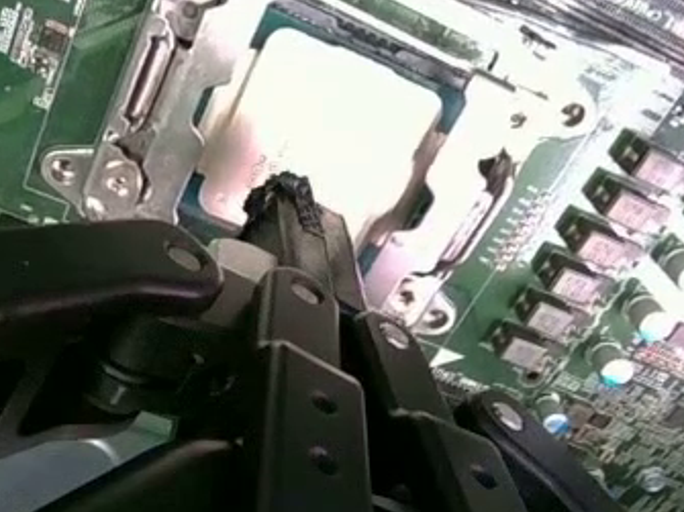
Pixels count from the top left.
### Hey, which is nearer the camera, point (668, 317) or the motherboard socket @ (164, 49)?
The motherboard socket @ (164, 49).

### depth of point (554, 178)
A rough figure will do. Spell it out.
Nineteen centimetres.

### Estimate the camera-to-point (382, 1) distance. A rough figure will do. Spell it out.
Sixteen centimetres.

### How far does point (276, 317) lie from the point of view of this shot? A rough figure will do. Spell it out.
Eleven centimetres.

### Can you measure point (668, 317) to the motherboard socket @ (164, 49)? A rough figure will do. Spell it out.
Thirteen centimetres.

